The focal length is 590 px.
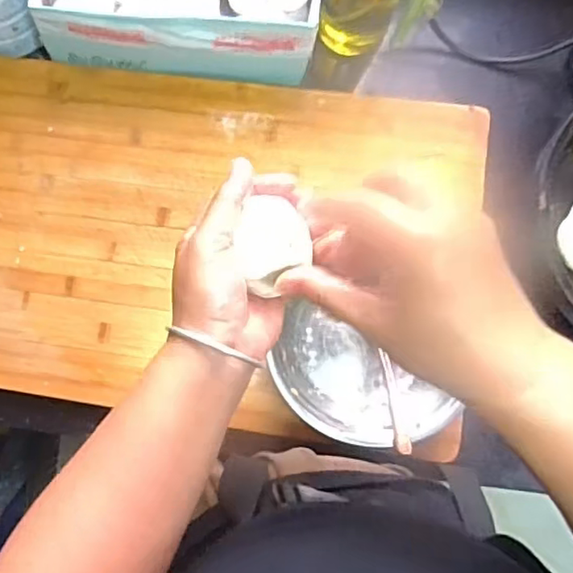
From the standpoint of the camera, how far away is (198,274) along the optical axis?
33.6 cm

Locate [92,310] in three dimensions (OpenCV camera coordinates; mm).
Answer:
(-205, 25, 586)

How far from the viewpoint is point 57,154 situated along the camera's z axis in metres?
0.600

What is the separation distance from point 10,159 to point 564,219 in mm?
551

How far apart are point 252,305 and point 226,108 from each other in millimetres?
343

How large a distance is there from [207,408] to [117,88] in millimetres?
428

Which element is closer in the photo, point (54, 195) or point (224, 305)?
point (224, 305)

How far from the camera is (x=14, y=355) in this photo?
57.2 centimetres

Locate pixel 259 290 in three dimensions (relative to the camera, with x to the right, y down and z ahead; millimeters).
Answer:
(-20, 3, 358)

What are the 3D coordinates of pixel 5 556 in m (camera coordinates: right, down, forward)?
(-0.164, 0.157, 0.312)

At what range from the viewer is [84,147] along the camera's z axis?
60.6cm

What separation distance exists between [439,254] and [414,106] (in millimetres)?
402

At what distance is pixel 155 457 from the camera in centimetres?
32.0

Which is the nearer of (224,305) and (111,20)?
(224,305)

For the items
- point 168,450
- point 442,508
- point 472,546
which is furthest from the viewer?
point 442,508

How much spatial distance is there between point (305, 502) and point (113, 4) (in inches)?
20.06

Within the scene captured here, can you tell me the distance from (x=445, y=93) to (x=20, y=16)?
0.466 meters

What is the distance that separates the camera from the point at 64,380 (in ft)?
1.873

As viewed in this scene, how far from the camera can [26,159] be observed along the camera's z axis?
59.4 centimetres

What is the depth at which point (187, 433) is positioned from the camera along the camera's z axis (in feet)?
1.076

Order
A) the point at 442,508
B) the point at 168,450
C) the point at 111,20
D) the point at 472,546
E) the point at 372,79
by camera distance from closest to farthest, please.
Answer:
the point at 168,450 < the point at 472,546 < the point at 442,508 < the point at 111,20 < the point at 372,79

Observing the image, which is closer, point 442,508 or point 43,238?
point 442,508

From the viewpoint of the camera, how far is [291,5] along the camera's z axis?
0.602m
